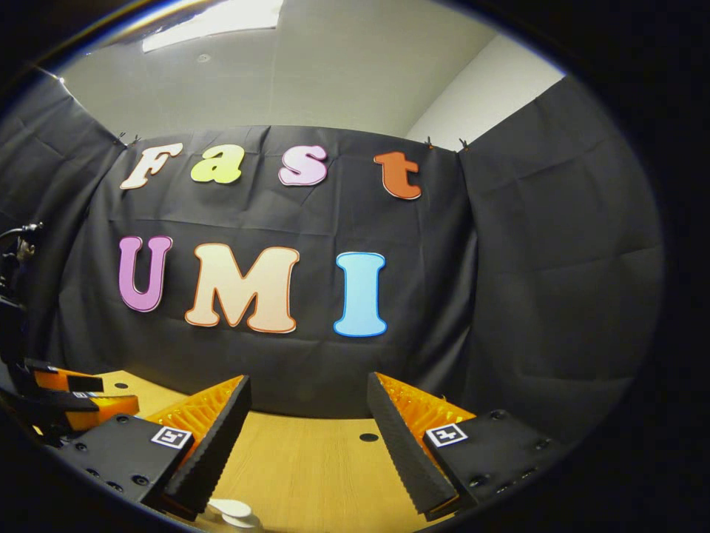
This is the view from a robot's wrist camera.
### what is distance of the surface at (318, 400) to the camera
(in inches)
25.8 inches

### distance camera the surface at (181, 253)
(in inches)
25.4 inches

### What is the distance between the camera and the surface at (314, 279), in inches?
29.4 inches

### please estimate depth for the surface at (256, 279)
(in inches)
27.6 inches

### How do the surface at (474, 275) and the surface at (283, 277) compare, which is closer to the camera?
the surface at (283, 277)

### From the camera, how far is the surface at (234, 371), in inches?
24.2 inches

